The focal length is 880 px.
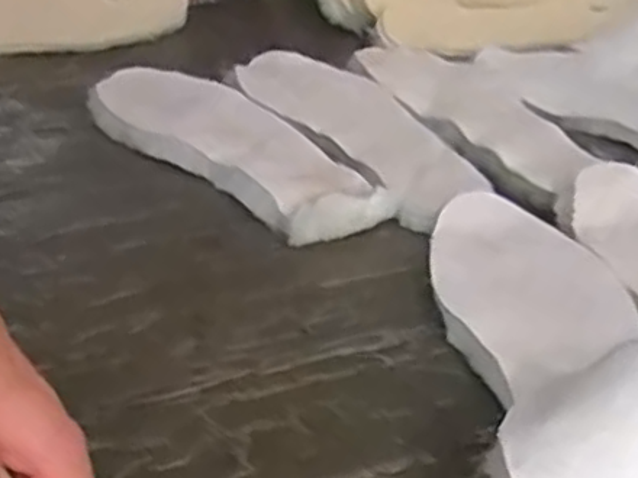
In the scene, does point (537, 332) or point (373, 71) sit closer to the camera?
point (537, 332)

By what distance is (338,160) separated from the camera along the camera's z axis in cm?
58.8

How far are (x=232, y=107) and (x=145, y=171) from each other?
0.288ft

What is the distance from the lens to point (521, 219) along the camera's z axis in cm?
52.8

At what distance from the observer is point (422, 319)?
1.532 feet

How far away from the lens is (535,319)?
0.437 metres

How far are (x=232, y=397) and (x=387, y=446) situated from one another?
0.247ft

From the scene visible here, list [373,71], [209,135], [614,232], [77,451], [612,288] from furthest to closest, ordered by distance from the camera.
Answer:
[373,71]
[209,135]
[614,232]
[612,288]
[77,451]

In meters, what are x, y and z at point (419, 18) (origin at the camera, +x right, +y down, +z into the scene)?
(0.094, -0.207, 0.829)

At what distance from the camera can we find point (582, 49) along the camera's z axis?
29.36 inches

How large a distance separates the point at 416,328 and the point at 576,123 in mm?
279

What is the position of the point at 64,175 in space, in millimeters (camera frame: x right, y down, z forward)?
(-176, -44, 607)

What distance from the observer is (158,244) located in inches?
20.65

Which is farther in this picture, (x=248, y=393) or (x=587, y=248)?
(x=587, y=248)

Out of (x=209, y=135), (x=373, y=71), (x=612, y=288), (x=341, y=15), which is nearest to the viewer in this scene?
(x=612, y=288)

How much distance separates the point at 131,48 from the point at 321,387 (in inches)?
18.58

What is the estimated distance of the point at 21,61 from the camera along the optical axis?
2.507ft

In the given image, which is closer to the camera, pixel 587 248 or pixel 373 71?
pixel 587 248

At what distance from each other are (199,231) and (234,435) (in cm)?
18.2

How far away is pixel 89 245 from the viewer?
51.0 cm

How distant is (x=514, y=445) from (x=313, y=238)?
223 millimetres

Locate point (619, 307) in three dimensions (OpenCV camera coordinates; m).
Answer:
(0.151, 0.035, 0.449)

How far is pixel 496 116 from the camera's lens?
0.655 m
